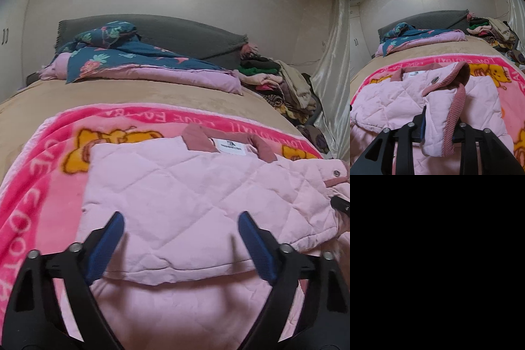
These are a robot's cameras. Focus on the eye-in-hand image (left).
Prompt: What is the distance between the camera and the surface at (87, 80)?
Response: 813 mm

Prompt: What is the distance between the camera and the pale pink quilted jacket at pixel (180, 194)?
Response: 179 mm

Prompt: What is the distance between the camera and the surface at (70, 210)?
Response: 204 mm

